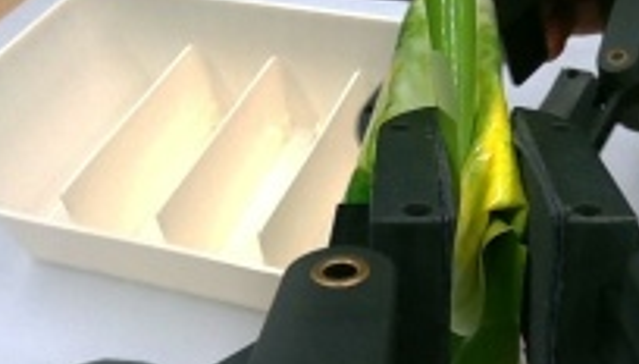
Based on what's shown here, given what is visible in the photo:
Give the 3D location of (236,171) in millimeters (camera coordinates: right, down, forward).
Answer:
(-42, -6, 378)

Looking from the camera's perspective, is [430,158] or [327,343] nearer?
[327,343]

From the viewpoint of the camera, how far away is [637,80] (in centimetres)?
15.6

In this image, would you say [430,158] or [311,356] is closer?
[311,356]

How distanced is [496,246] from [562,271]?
0.014 meters

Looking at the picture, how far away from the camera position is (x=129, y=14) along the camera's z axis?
41.9cm

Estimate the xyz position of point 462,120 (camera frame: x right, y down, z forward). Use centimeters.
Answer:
(2.3, -1.0, 10.5)

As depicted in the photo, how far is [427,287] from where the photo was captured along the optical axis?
0.272 ft

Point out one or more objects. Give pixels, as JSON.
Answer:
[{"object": "thin green film", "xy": [458, 58]}]

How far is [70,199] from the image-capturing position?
0.344 meters

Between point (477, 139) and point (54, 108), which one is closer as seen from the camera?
point (477, 139)

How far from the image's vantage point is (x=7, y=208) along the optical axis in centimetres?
38.2

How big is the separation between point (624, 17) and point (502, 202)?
0.320ft

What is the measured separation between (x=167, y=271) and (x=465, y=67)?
0.255m

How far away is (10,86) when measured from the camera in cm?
38.4

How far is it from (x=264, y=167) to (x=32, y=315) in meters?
0.140

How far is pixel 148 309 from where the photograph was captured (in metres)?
0.360

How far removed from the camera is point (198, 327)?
347 millimetres
